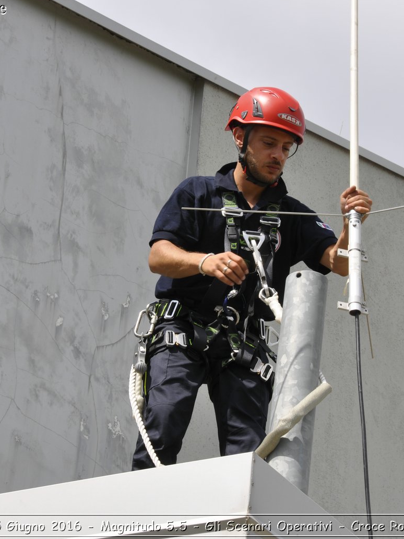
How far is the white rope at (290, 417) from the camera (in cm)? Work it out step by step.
Opposite edges: (326, 381), (260, 457)
Actual size ~ 26.7 cm
Size in the image = sqrt((326 - 260)**2 + (457 - 381)**2) = 101 px
Focal length ~ 1940 px
Depth = focal length * actual size / size in the image = 1940 * 26.7 / 101 = 512.9 cm
